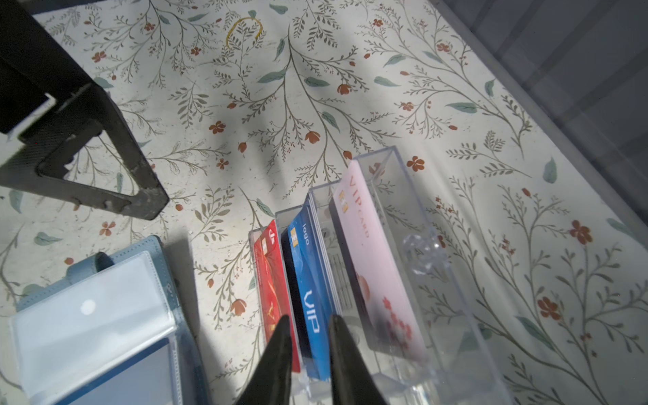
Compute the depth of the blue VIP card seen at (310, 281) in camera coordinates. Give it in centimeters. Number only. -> 13.3
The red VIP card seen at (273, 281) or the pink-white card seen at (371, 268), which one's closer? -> pink-white card
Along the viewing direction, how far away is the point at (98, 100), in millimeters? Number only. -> 122
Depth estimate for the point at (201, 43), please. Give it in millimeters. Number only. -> 294
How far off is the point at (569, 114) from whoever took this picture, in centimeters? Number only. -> 27.1
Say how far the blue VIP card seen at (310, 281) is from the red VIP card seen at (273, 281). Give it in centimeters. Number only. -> 3.7
